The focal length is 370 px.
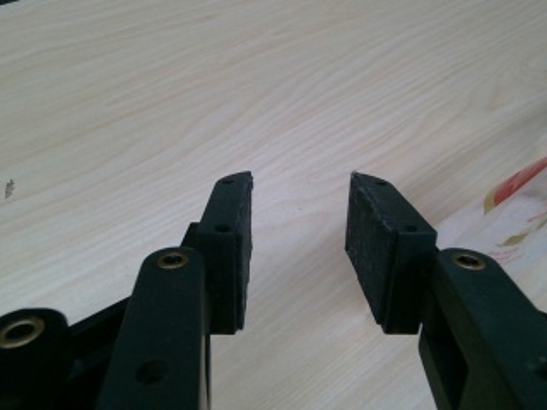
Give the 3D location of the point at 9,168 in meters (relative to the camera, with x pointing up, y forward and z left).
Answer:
(0.027, 0.277, 0.197)

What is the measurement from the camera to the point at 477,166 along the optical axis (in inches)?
12.33

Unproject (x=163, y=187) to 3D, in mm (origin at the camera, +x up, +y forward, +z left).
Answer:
(13, 279, 83)

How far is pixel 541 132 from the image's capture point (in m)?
0.338

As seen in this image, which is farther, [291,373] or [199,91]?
[199,91]

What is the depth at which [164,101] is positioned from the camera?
321 mm

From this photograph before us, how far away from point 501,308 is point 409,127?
0.295 metres

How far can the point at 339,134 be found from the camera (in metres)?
0.318

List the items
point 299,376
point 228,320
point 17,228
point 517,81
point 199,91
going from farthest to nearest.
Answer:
point 517,81
point 199,91
point 17,228
point 299,376
point 228,320

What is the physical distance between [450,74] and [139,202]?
0.319 metres

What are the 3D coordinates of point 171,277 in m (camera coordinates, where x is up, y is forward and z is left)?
(-0.014, 0.071, 0.019)

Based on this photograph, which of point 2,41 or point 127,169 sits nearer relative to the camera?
point 127,169

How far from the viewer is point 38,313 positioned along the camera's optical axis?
0.212 feet

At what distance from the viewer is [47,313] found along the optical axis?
65 mm

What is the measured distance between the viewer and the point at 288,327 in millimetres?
236

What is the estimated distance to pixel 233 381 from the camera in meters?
0.218

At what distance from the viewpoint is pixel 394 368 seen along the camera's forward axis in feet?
0.749

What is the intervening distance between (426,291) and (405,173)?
0.791 feet

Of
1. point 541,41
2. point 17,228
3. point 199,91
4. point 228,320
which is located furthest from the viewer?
point 541,41

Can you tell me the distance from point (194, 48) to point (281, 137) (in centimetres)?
13.4

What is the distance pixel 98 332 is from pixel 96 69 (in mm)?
327

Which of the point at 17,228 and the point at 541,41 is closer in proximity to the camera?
the point at 17,228
